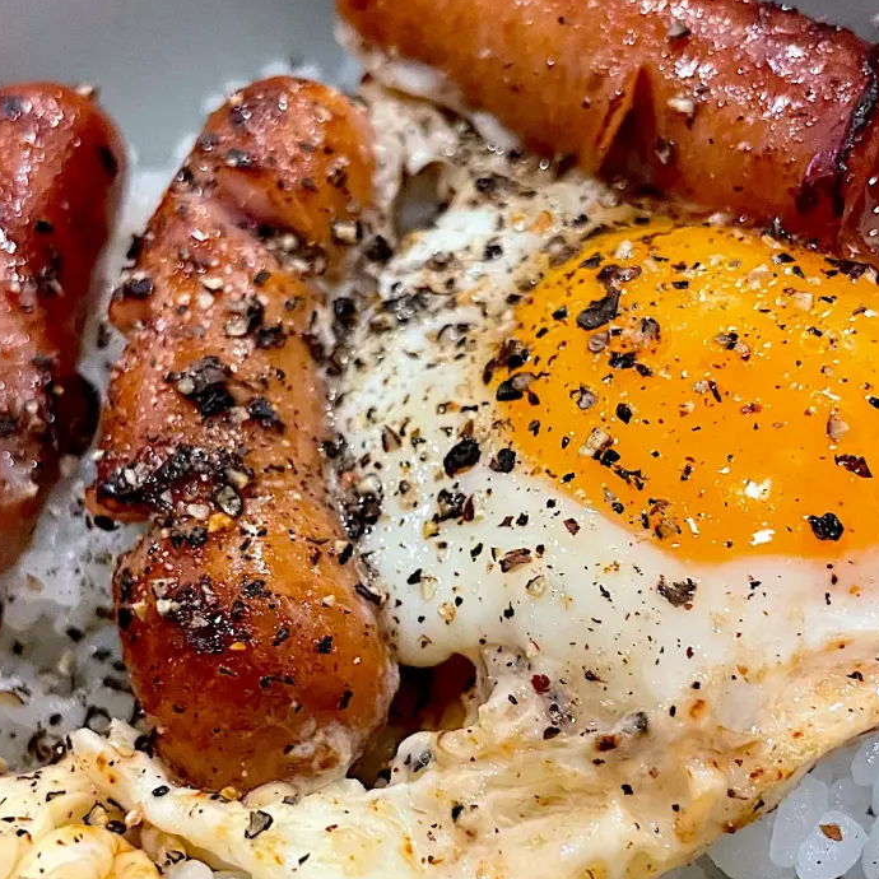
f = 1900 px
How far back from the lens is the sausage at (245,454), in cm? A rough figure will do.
About 17 centimetres

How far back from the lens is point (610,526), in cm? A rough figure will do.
About 16 centimetres

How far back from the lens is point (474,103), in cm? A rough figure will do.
About 20 centimetres

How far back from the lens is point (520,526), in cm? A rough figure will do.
About 16 centimetres

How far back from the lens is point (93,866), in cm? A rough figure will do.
About 15 centimetres

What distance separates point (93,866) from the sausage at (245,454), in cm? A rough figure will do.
About 4 centimetres

